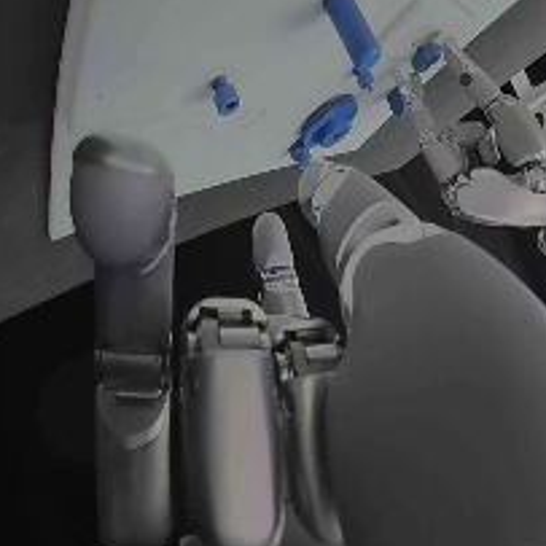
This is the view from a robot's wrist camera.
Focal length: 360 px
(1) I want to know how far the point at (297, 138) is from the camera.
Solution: 35.0 cm
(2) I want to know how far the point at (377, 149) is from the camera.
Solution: 57.6 cm
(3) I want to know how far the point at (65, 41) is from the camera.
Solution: 12.8 cm
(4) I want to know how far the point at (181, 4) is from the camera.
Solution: 12.9 cm
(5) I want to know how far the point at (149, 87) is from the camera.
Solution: 16.0 cm
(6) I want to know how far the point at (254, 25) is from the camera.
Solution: 16.1 cm
